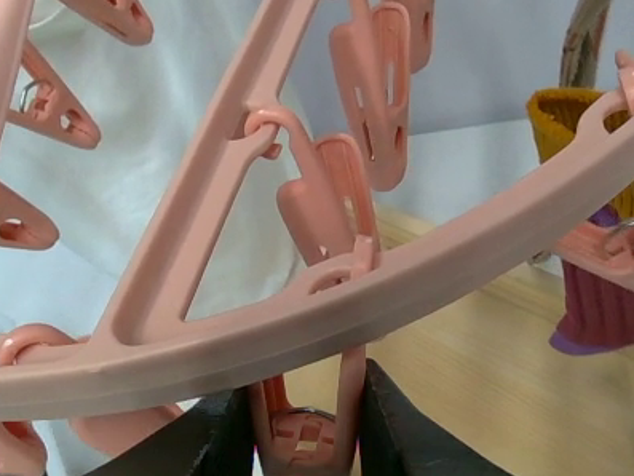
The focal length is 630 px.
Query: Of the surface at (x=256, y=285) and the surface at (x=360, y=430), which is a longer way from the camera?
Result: surface at (x=256, y=285)
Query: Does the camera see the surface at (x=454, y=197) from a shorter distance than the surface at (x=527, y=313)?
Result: no
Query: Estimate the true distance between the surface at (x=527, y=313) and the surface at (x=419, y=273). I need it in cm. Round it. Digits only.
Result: 46
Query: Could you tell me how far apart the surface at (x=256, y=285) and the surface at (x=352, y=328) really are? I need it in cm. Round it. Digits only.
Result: 48
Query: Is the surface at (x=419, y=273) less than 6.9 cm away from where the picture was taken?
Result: no
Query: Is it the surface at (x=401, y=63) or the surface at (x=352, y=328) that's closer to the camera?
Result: surface at (x=352, y=328)
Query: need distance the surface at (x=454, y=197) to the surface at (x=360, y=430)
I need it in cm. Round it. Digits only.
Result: 53
